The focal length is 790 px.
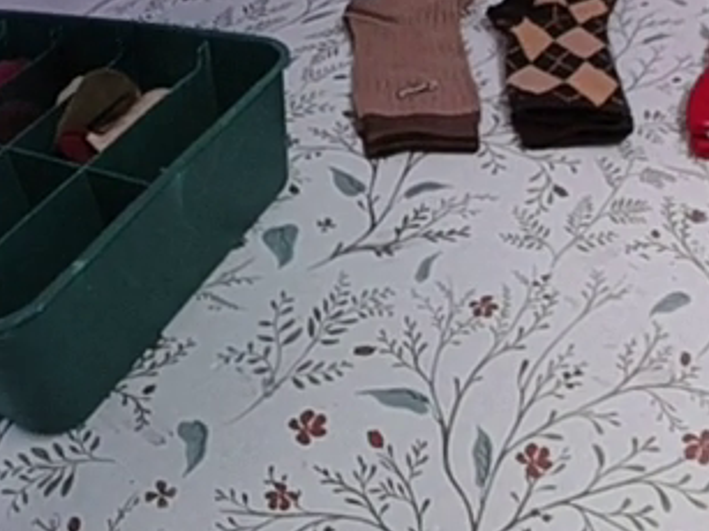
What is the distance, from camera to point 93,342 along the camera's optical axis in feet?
1.045

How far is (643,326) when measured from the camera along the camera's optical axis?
1.181 ft

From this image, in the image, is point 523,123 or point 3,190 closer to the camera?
point 3,190

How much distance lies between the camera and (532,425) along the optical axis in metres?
0.324

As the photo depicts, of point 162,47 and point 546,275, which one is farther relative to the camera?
point 162,47

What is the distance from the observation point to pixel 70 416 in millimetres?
325

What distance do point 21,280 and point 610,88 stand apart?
387 mm

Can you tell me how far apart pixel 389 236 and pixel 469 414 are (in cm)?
12.1

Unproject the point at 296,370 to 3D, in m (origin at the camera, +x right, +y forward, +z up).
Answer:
(-0.026, 0.355, -0.048)

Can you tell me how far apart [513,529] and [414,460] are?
51mm

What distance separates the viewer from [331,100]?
0.527 meters

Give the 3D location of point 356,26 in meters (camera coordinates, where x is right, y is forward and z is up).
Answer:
(0.004, 0.584, 0.182)

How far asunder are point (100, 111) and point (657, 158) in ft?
1.081

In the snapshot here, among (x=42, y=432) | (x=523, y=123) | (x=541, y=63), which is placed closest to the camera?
(x=42, y=432)

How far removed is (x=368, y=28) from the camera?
0.584 metres

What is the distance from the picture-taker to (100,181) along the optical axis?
14.35 inches

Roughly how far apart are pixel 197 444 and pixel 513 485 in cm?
13.4

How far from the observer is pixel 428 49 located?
0.552 meters

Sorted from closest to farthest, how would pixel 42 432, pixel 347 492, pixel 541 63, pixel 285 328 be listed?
pixel 347 492 < pixel 42 432 < pixel 285 328 < pixel 541 63

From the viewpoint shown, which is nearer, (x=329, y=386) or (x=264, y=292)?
(x=329, y=386)

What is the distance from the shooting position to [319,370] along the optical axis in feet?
1.161

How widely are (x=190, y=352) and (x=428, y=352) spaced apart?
11.2 centimetres

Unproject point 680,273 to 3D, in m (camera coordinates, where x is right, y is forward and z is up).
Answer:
(0.168, 0.383, -0.005)
